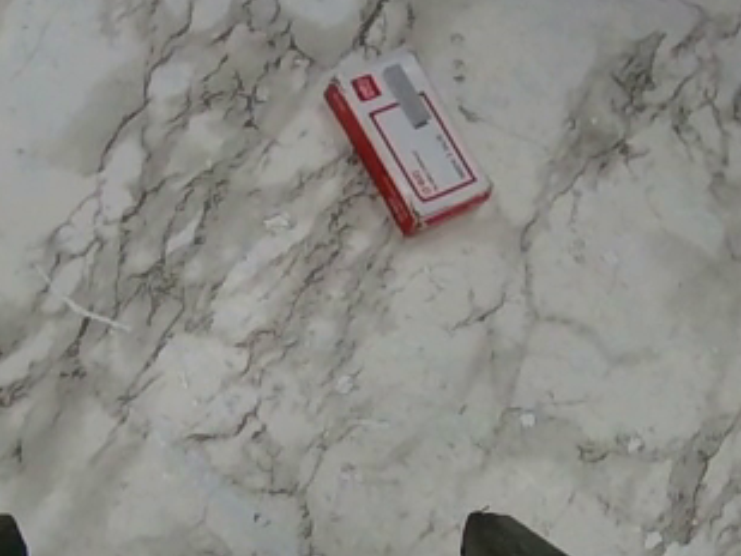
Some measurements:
Let me know the length of the small red-and-white box located at [384, 101].
Options: 15.5 centimeters | 7.2 centimeters | 1.6 centimeters | 3.4 centimeters
7.2 centimeters
Give the depth of the small red-and-white box located at [384, 101] relative to the camera.
Options: 75.7 centimeters | 36.9 centimeters
36.9 centimeters
How far should the jaws open to grab the small red-and-white box located at [384, 101]?
Options: 8.2 centimeters | 3.9 centimeters
3.9 centimeters
